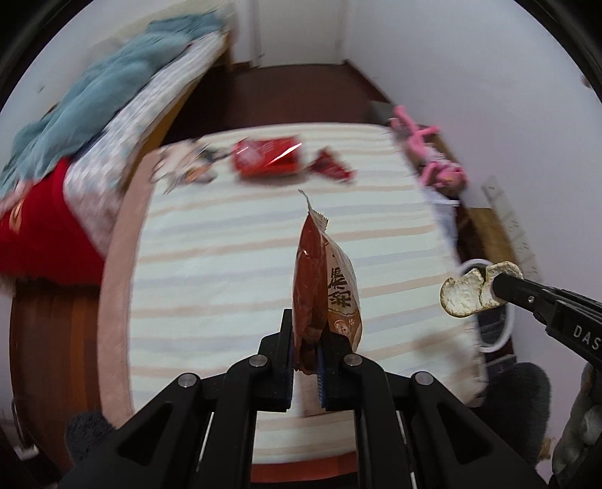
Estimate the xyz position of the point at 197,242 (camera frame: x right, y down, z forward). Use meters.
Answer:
(-0.154, -0.018, 0.309)

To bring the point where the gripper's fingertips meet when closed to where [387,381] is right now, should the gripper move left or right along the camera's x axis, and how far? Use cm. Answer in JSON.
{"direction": "right", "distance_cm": 2.6}

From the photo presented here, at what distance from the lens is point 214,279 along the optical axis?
0.286m

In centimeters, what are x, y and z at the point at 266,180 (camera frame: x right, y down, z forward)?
(-6.2, -12.2, 36.3)

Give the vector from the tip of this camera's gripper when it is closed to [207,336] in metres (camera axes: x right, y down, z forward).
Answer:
(-0.117, 0.064, 0.122)

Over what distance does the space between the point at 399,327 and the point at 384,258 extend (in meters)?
0.096

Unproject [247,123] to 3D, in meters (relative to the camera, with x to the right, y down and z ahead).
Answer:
(-0.331, -0.768, 1.164)

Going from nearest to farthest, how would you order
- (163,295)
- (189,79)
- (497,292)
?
(497,292) < (163,295) < (189,79)

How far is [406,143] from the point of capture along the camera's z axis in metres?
0.839

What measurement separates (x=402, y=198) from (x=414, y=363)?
0.855 ft

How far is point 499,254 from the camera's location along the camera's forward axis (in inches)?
23.08

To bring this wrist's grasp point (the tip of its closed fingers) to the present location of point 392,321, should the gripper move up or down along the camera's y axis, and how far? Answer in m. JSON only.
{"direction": "down", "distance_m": 0.049}

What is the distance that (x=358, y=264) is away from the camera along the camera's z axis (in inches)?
11.92

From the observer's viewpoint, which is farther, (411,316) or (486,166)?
(486,166)

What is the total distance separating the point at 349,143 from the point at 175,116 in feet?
2.523

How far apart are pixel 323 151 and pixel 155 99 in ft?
1.958

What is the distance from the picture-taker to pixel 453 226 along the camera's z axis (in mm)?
736

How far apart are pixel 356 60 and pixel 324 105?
0.924m

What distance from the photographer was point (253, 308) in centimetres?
27.2

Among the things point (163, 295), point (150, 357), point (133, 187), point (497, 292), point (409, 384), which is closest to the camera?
point (409, 384)

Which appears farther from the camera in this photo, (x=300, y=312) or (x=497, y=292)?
(x=497, y=292)

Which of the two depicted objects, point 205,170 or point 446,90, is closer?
point 205,170

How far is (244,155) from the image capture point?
319 millimetres

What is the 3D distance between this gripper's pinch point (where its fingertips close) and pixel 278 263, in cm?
17.5

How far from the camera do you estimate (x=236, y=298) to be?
276 mm

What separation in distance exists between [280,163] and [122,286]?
12.19 inches

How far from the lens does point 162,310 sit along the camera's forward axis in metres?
0.262
